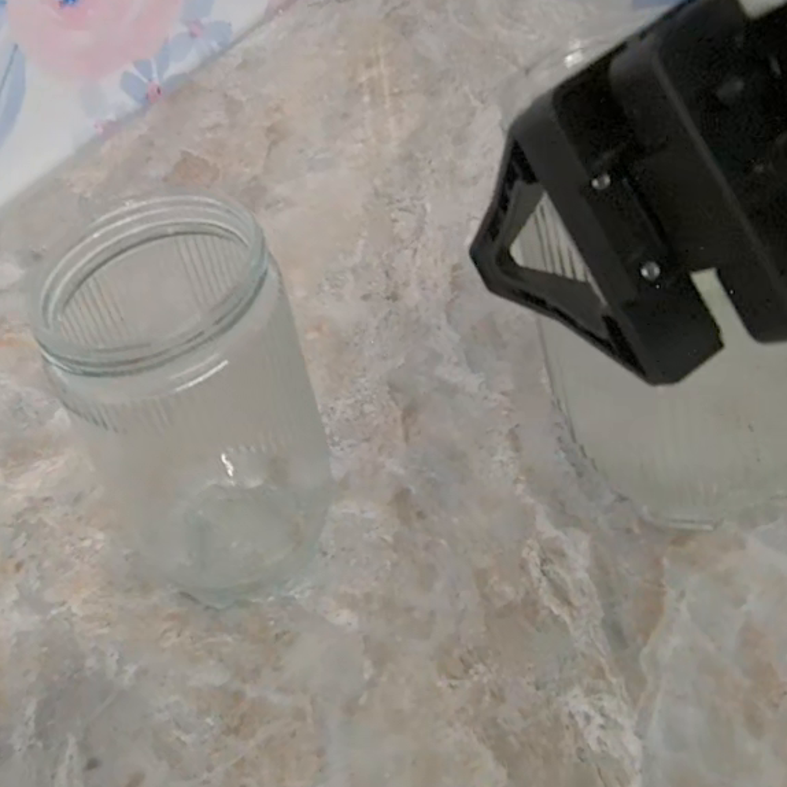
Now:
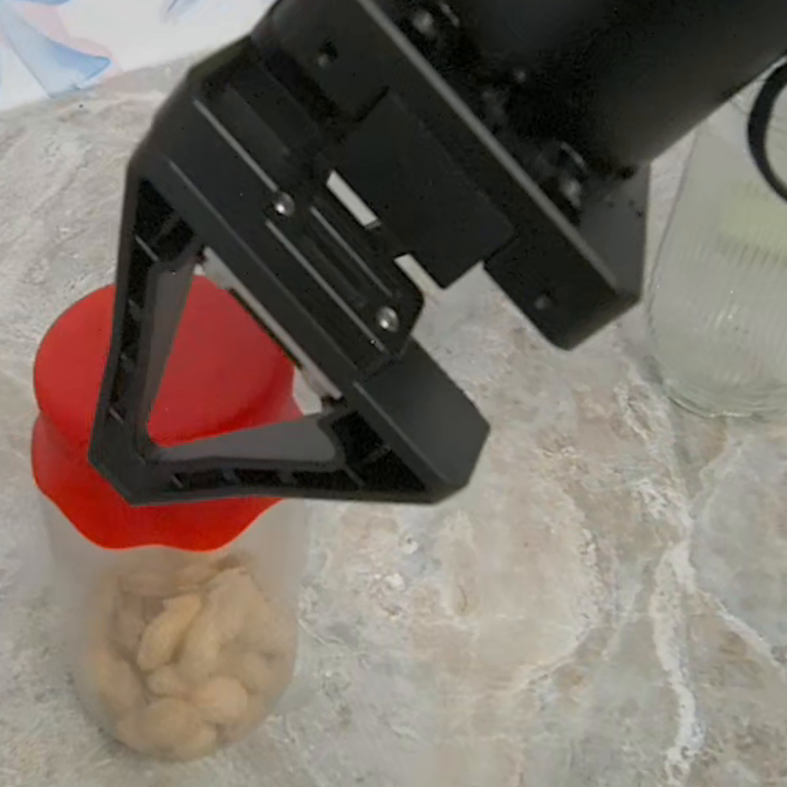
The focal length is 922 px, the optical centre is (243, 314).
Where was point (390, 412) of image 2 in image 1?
moved
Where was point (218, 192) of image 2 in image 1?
moved
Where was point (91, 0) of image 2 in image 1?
out of view
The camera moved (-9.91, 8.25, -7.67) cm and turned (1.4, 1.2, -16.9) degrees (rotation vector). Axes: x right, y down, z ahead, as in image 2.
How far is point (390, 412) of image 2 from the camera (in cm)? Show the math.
Match in image 1: it moved, so can't triangulate
Depth ~ 13.3 cm
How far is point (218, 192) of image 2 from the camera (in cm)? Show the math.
Match in image 1: it moved, so can't triangulate
Depth ~ 12.8 cm
